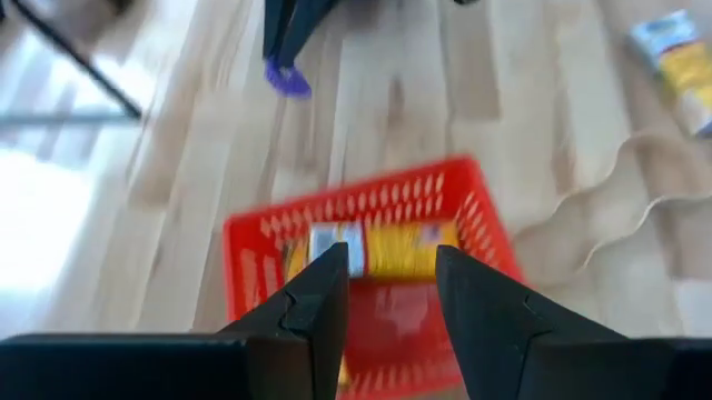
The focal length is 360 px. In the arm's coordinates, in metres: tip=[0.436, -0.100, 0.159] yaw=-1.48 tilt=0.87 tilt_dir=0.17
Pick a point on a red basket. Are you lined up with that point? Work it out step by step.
Red basket: at (402, 362)
Going straight down, the gripper lands at: (395, 338)
Error right in the picture ≈ 0.004 m
Error up in the picture ≈ -0.014 m
Picture right, in the arm's axes = (cos(yaw), sin(yaw)) = (cos(-1.48), sin(-1.48)) = (0.091, -0.996)
Picture up, in the arm's axes = (-sin(yaw), cos(yaw)) = (0.996, 0.091)
Move = error right × picture right + error up × picture up = 0.004 × (0.091, -0.996) + (-0.014) × (0.996, 0.091) = (-0.014, -0.005) m
Goal = tip + move = (0.436, -0.100) + (-0.014, -0.005) = (0.422, -0.105) m
Distance to move = √((-0.014)² + (-0.005)²) = 0.015 m
Lined up (within 0.02 m)? 0.015 < 0.02, so yes
